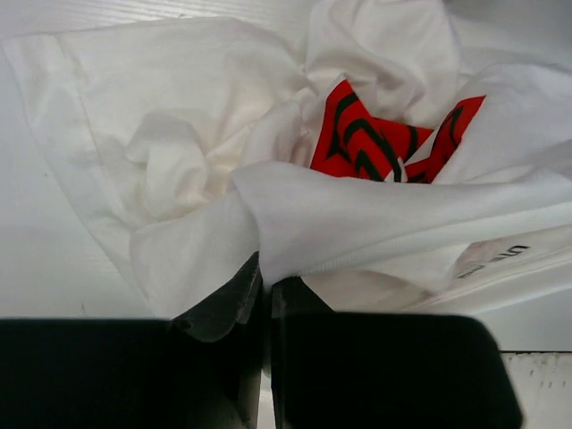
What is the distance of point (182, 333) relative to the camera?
35mm

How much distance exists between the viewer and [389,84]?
26.6 centimetres

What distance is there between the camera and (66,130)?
0.246 meters

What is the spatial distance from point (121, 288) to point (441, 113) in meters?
0.289

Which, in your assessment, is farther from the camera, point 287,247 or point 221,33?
point 221,33

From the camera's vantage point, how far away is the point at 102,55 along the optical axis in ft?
0.807

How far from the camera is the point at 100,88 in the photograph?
24.6cm

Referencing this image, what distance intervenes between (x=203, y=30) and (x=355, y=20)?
0.115 meters

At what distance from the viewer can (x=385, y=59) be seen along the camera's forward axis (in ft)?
0.865

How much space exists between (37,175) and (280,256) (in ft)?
0.771

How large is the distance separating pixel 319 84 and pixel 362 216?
6.84 inches

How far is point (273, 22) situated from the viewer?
26.8 centimetres

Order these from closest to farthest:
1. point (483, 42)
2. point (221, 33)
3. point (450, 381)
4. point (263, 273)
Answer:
point (450, 381)
point (263, 273)
point (221, 33)
point (483, 42)

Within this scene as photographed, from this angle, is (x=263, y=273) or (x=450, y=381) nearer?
(x=450, y=381)

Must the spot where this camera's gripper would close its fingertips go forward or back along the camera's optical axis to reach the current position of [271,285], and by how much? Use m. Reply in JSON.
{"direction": "back", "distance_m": 0.045}

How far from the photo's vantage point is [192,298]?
20.7 centimetres

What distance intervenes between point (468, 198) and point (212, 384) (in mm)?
113

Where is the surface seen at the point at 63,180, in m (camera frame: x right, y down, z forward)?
(-0.162, -0.029, 0.257)

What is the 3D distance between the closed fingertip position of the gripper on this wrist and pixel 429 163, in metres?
0.150

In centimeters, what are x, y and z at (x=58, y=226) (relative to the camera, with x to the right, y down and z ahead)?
(-17.3, 0.5, 26.8)

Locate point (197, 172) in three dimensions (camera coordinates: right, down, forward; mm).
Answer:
(-61, -35, 251)

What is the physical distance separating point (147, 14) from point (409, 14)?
19.7 centimetres

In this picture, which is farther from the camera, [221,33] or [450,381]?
[221,33]

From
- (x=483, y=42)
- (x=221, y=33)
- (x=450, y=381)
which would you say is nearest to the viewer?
(x=450, y=381)

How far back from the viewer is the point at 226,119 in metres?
0.260

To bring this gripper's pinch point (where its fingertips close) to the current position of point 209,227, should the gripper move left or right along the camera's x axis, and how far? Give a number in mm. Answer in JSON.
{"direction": "left", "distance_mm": 36}

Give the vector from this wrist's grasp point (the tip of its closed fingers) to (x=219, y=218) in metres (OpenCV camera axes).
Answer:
(-0.030, -0.018, 0.047)
